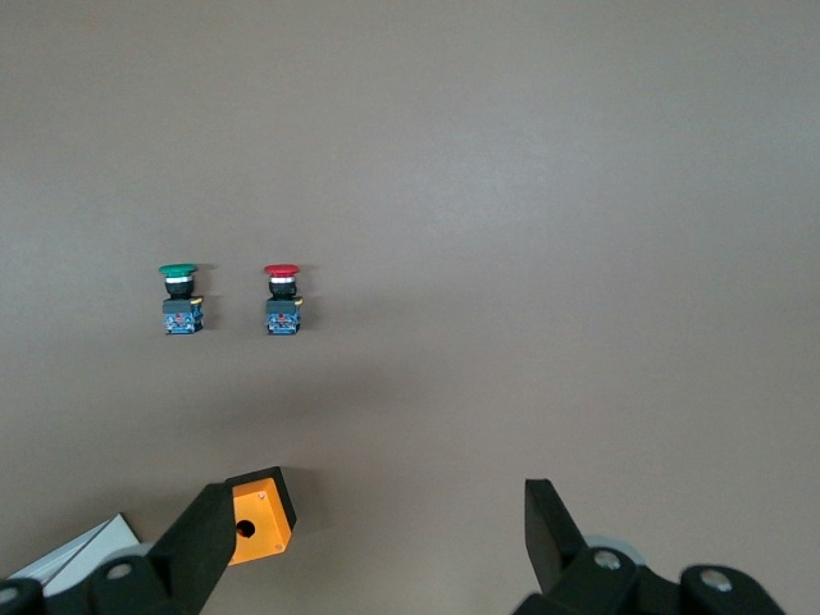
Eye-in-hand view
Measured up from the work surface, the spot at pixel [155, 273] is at 0 inches.
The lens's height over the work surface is 23 inches.
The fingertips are 17 inches off the work surface.
